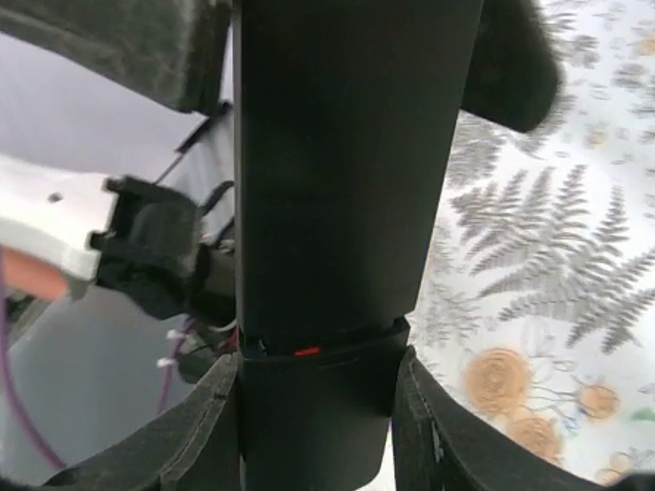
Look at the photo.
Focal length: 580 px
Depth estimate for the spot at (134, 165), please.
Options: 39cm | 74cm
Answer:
74cm
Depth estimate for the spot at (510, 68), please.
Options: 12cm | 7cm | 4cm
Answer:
12cm
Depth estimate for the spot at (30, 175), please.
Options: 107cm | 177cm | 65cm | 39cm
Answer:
39cm
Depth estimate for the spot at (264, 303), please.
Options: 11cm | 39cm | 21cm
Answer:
11cm
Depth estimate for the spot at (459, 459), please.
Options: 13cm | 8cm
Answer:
8cm
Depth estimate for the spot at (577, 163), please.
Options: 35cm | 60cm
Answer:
35cm
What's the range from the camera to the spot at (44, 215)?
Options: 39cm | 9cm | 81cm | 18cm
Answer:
39cm
